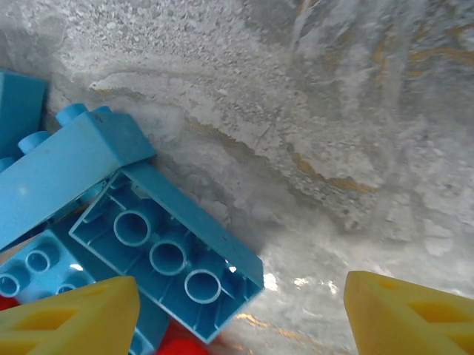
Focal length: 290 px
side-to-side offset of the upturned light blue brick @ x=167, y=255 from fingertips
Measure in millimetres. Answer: 27mm to the left.
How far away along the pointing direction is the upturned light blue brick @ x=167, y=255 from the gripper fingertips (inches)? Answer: 0.6in.
